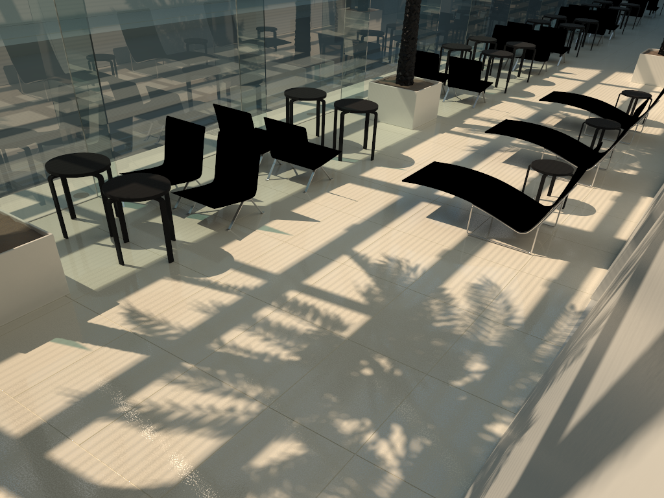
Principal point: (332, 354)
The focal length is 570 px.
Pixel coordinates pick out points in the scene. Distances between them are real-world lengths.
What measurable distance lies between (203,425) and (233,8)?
6.65 metres

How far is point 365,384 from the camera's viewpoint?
473 cm

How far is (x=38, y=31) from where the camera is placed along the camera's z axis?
6.05 meters

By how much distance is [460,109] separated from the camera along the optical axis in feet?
37.8

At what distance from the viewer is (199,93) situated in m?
8.15

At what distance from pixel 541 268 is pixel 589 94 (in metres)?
8.96

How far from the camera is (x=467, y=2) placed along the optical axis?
1387 cm

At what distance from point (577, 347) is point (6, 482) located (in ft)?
11.9

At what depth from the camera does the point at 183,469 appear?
3.94 meters

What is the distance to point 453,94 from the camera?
40.7 ft

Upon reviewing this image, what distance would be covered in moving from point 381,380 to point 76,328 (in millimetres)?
2816

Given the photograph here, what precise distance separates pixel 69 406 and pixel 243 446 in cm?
144

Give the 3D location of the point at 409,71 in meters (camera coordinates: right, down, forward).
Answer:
(1.40, -5.12, 10.22)

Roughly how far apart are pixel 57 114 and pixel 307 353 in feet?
14.3

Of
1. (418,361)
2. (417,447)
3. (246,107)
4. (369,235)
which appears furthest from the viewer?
(246,107)

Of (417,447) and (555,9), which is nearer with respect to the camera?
(417,447)

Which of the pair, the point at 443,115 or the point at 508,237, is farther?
the point at 443,115

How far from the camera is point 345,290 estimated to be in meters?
5.88

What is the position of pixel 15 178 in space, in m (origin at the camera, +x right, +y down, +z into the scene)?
(-3.61, -2.00, 6.44)

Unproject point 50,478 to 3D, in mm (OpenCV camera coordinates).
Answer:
(-1910, 841, 3832)

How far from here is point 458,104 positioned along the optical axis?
11.8 meters

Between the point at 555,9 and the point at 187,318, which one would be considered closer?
the point at 187,318

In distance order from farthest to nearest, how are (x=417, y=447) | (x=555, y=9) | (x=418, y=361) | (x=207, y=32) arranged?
1. (x=555, y=9)
2. (x=207, y=32)
3. (x=418, y=361)
4. (x=417, y=447)
